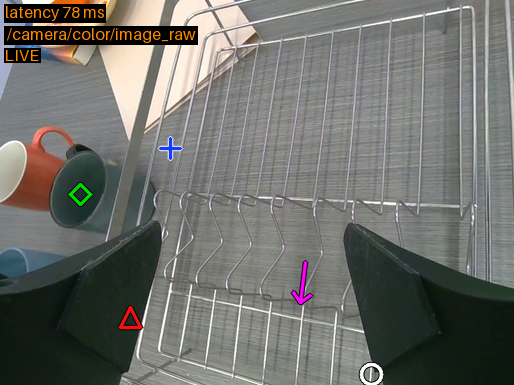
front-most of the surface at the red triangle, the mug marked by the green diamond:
The surface at the red triangle.
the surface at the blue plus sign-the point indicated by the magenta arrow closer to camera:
The point indicated by the magenta arrow.
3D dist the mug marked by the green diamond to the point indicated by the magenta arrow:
29.1 cm.
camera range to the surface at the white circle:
26.8 cm.
